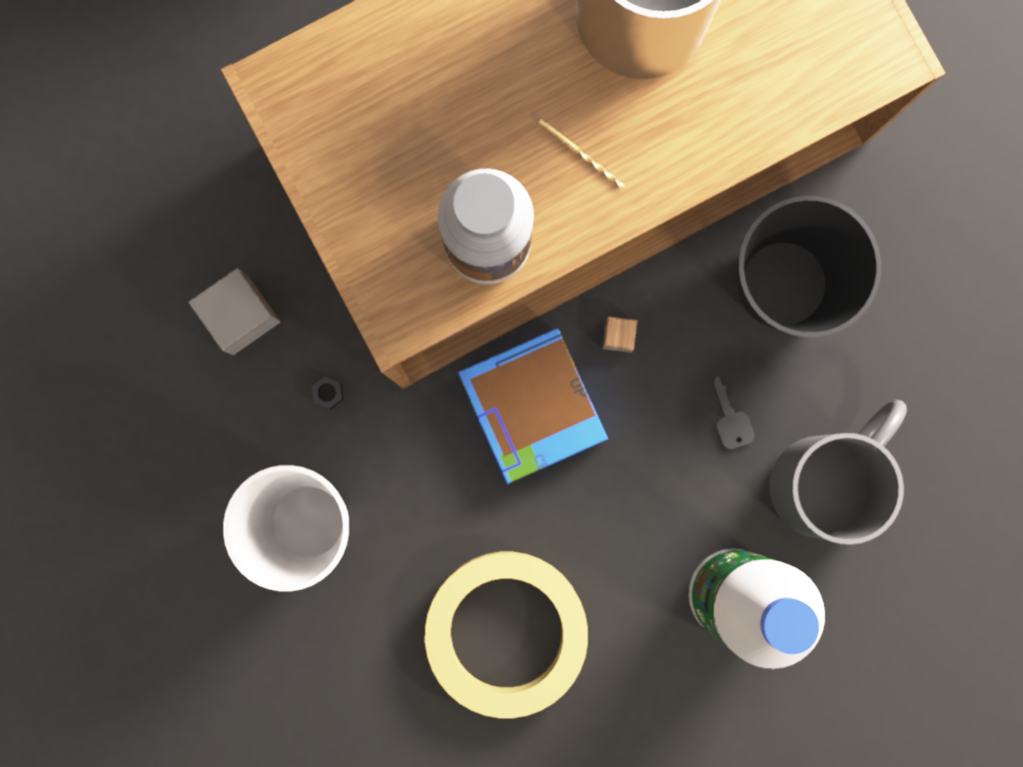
Between the key @ (x=731, y=421) and the bottle @ (x=757, y=607), the greater distance from the camera belongs to the key.
Judging by eye, the block @ (x=619, y=335) is 94.1 centimetres from the camera.
Taking depth into account, the key @ (x=731, y=421) and the bottle @ (x=757, y=607) are 19.7 centimetres apart.
From where the picture was taken, the point at (x=146, y=70) is about 97.1 centimetres away.
The estimated depth of the point at (x=770, y=591) from the camera is 78.9 centimetres.
The point at (x=82, y=497) lies at roughly 95.4 centimetres from the camera.
The distance from the camera to the point at (x=322, y=352) is 96.0 centimetres.
